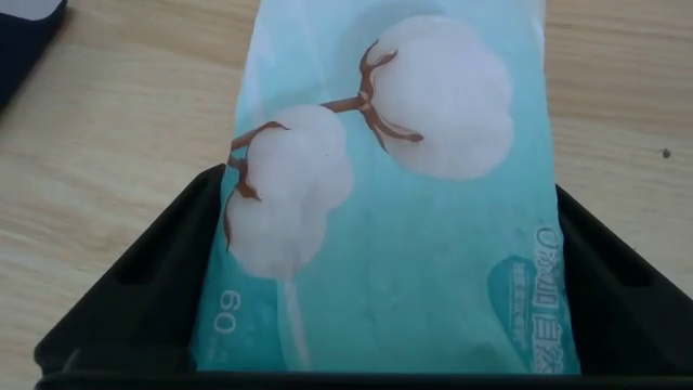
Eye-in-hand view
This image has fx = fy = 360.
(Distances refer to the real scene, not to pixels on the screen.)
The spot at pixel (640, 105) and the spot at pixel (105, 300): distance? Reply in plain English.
Approximately 21.5 cm.
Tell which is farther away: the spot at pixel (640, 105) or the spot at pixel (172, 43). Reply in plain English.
The spot at pixel (172, 43) is farther.
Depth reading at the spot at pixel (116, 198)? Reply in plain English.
The spot at pixel (116, 198) sits about 17.4 cm away.
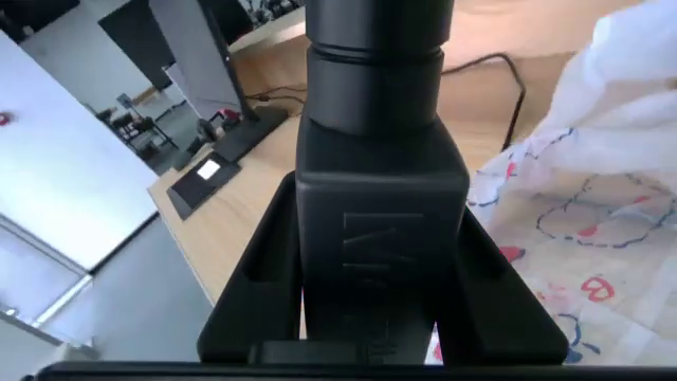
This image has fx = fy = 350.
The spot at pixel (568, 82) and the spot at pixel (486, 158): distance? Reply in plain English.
Approximately 17.9 cm.
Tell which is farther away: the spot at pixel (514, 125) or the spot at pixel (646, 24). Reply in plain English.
The spot at pixel (514, 125) is farther.
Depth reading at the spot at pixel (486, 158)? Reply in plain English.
The spot at pixel (486, 158) sits about 40.2 cm away.
